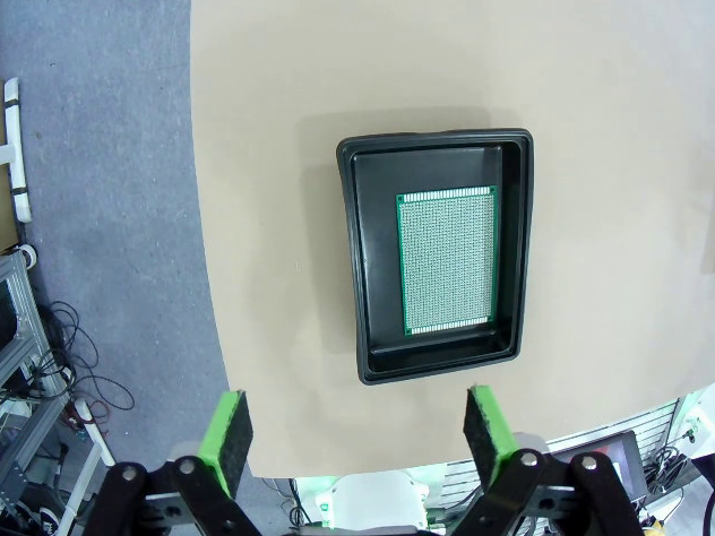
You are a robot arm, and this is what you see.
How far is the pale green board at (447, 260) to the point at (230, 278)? 17.1cm.
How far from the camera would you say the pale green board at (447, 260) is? 31.9cm.
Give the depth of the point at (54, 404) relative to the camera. 111.4cm.
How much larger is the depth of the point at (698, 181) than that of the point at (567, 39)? 6.1cm.
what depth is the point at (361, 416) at 37.1cm.
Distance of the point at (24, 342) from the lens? 99.8cm.
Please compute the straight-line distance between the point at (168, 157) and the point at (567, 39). 106.4cm.
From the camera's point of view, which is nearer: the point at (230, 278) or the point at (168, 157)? The point at (230, 278).
